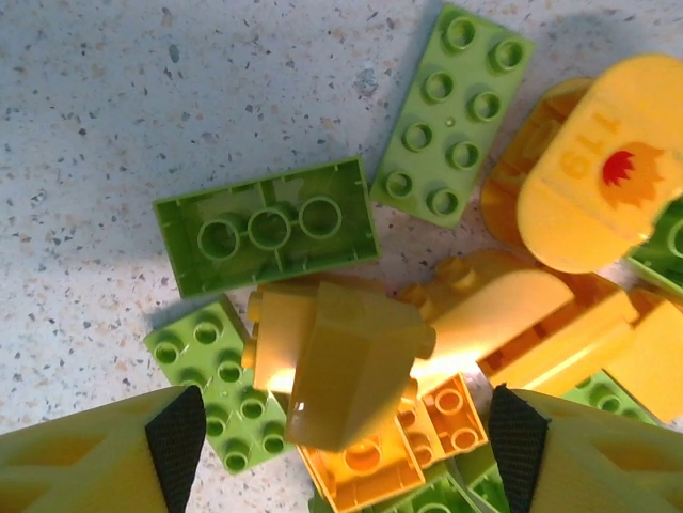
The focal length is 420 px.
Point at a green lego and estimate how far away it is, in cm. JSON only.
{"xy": [471, 72], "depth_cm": 12.9}
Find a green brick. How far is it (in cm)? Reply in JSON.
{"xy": [197, 350], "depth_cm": 14.6}
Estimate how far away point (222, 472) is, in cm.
16.8
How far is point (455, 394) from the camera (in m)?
0.140
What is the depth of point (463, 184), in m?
0.136
